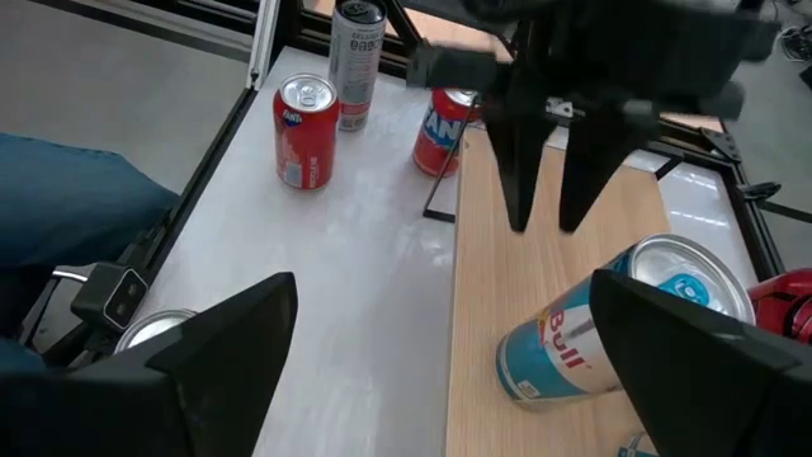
Along the gripper's forward direction, how far do the fingertips have left to the red Fanta can at <782, 293>?
1: 311 mm
2: 90 mm
3: 167 mm
4: 579 mm
2: 90 mm
Does the wooden board at <514, 268> lie left or right of the jaws?
1: right
2: left
1: right
How far left or right should I steer the arm to line up with the red Fanta can at <782, 293>?
1: 184 mm left
2: 184 mm right
2: 184 mm right
How far must you still advance to be level with the wooden board at <514, 268>?
1: 1476 mm
2: 736 mm
3: 183 mm
4: 367 mm
3: 183 mm
